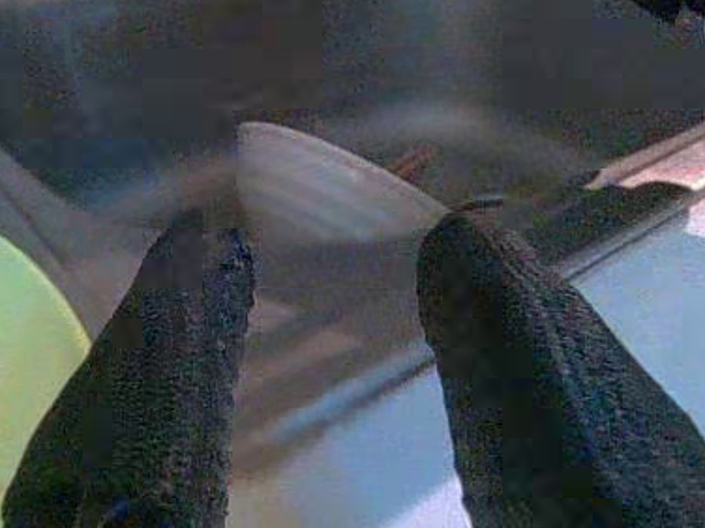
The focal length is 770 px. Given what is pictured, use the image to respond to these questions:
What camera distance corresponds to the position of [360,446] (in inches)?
6.12

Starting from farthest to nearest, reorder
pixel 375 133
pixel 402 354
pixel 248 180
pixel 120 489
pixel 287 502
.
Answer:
pixel 375 133 → pixel 248 180 → pixel 402 354 → pixel 287 502 → pixel 120 489

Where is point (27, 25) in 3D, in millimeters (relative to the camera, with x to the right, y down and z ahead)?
(-197, -144, 430)

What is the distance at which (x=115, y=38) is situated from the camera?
480 mm

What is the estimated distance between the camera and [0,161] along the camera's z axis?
253 millimetres

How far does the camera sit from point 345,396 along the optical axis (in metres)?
0.163

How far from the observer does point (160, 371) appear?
7.0cm

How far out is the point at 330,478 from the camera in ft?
0.490

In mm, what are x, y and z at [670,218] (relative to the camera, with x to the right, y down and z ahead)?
(93, -14, 233)

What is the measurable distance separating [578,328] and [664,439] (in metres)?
0.013

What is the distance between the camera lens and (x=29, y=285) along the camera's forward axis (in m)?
0.168

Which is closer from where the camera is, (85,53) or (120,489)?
(120,489)

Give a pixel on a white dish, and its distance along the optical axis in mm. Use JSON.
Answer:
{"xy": [323, 186], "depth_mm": 400}

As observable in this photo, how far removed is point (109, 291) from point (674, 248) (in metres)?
0.156

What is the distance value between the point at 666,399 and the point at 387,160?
0.560 meters

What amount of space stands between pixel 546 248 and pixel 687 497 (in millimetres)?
152

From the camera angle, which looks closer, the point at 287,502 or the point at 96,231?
the point at 287,502

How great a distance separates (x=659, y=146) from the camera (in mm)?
265
